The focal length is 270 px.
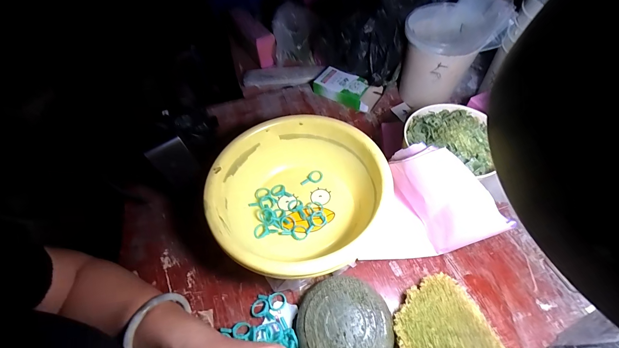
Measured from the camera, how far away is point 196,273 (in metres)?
0.36

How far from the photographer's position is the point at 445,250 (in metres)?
0.34

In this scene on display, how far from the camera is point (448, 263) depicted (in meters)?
0.35

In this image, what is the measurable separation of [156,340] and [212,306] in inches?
3.61

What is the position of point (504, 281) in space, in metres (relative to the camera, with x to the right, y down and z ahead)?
(0.246, 0.136, 0.341)

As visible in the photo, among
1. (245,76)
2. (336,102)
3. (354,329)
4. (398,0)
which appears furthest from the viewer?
(245,76)

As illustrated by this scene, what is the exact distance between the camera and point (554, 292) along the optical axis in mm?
329

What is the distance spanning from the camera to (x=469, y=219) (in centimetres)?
30.2

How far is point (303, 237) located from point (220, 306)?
135mm

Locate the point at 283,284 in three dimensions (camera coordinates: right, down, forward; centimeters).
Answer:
(-3.2, 13.5, 32.7)

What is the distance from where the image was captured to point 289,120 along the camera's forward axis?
401 mm

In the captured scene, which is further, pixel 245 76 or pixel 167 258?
pixel 245 76

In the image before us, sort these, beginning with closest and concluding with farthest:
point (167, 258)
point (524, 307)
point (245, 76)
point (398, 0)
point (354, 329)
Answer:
point (354, 329) < point (524, 307) < point (167, 258) < point (398, 0) < point (245, 76)

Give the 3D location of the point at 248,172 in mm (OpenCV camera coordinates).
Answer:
(-91, -2, 404)

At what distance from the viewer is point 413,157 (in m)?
0.30

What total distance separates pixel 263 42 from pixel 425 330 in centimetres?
57.8

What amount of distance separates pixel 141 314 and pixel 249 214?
0.17m

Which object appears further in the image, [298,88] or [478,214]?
[298,88]

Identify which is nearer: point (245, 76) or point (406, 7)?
point (406, 7)

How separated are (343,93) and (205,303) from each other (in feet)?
1.34

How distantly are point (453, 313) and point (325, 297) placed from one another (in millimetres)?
138

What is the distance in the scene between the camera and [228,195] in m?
0.37

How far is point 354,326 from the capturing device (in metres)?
0.29
